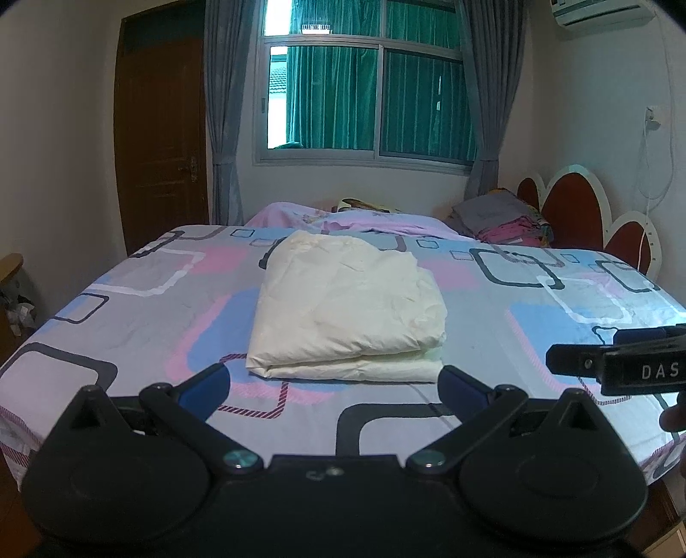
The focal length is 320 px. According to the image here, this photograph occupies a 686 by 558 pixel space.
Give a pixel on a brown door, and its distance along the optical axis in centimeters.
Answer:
(158, 137), 183.0 centimeters

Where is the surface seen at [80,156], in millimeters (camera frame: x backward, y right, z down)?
(-1561, -1844, -960)

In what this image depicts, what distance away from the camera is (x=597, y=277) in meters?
0.768

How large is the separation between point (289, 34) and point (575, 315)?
233.6 centimetres

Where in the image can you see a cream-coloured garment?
(347, 304)

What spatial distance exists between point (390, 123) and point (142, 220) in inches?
78.16

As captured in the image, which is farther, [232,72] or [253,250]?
[232,72]

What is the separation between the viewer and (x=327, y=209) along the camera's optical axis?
219.8 cm

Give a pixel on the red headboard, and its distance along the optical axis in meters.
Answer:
[570, 201], 1.472 meters

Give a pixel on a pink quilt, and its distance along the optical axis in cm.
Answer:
(355, 219), 117.4 cm

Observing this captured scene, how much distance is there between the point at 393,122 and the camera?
78.71 inches

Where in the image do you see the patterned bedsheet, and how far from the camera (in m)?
(128, 309), 0.503 m

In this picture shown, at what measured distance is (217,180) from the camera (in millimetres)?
1963

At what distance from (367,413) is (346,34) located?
7.727 ft

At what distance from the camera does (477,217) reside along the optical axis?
5.960 ft

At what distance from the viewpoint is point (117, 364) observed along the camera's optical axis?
14.85 inches

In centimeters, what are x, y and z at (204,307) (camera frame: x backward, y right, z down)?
(-53.6, -23.8, 2.9)

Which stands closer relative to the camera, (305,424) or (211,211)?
(305,424)

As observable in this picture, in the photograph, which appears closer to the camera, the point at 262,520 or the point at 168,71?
the point at 262,520

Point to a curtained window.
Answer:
(365, 89)

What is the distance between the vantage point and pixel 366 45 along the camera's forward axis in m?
1.730

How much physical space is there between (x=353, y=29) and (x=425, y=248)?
1.888 metres

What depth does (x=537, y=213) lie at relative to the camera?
1.657 metres
